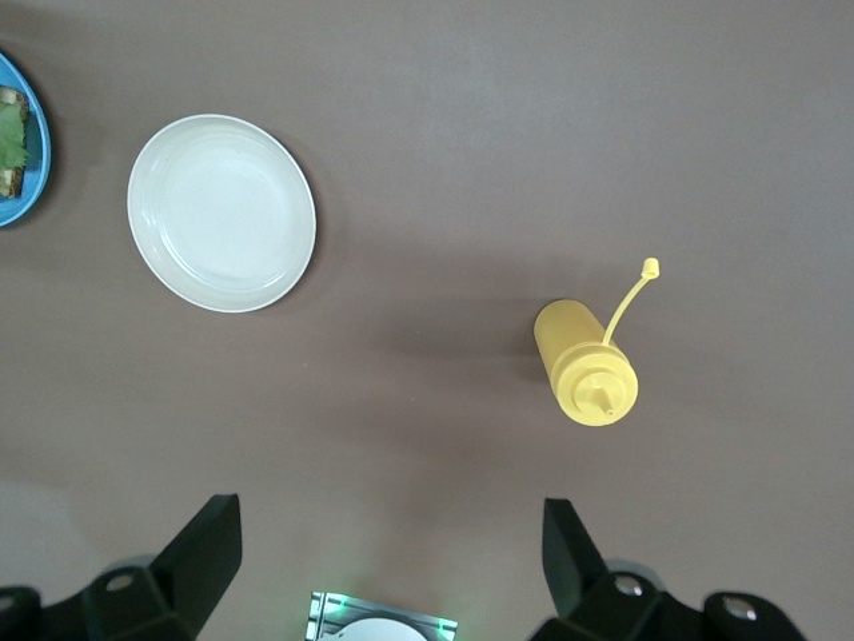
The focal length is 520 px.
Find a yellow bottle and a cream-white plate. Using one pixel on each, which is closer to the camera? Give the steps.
Yellow bottle: at (591, 374), depth ≈ 38.9 cm
Cream-white plate: at (220, 206), depth ≈ 54.2 cm
Comparison: 38.9 < 54.2
Answer: yellow bottle
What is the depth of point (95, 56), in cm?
51.4
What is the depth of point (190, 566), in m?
0.118
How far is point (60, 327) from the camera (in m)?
0.605
